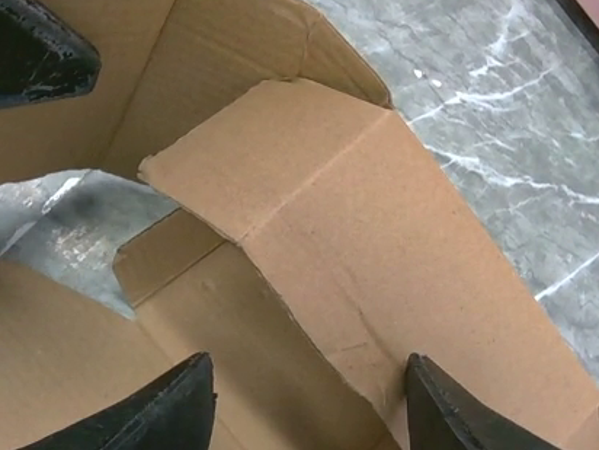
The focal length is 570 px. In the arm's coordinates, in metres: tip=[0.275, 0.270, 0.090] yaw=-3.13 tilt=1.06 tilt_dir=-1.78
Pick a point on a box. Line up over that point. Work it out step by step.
Box: pixel (322, 254)
Spot straight below the gripper: (307, 369)
Offset right in the picture ~ -0.002 m
Offset up in the picture ~ 0.027 m
Picture right, in the arm's axes = (cos(yaw), sin(yaw)) = (cos(-3.13), sin(-3.13)) = (-1.000, -0.012)
Picture up, in the arm's axes = (-sin(yaw), cos(yaw)) = (0.012, -1.000)
Move = offset right * picture right + offset up * picture up = -0.002 * (-1.000, -0.012) + 0.027 * (0.012, -1.000) = (0.002, -0.027) m
Goal = tip + move = (0.275, 0.270) + (0.002, -0.027) = (0.277, 0.243) m
Length of the move = sqrt(0.002**2 + (-0.027)**2) = 0.027 m
Already lined up (within 0.02 m)? 0.027 >= 0.02, so no
